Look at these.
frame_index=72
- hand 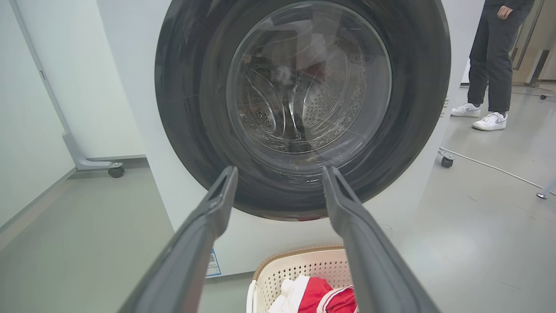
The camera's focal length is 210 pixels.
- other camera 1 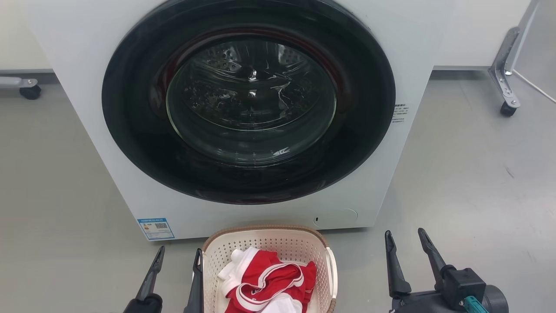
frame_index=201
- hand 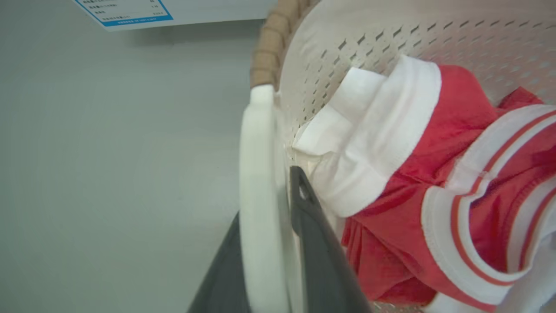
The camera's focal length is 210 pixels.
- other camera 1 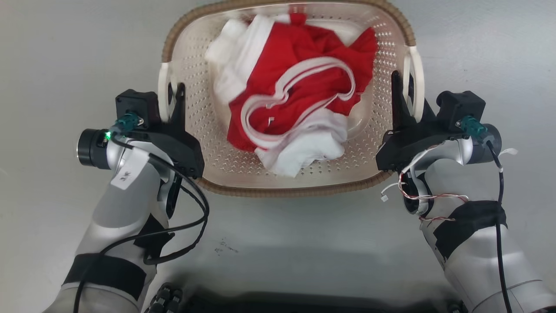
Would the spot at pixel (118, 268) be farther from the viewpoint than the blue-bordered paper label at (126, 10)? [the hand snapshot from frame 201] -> yes
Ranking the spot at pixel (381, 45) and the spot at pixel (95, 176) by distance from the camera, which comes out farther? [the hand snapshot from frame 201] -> the spot at pixel (95, 176)
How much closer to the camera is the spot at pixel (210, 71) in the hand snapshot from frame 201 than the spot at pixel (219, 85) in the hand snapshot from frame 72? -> 51 millimetres
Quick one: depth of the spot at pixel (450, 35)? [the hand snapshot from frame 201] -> 172 millimetres
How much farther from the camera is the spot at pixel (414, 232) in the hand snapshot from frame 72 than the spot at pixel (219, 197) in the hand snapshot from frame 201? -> 470 millimetres
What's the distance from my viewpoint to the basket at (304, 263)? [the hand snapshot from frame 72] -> 517 millimetres
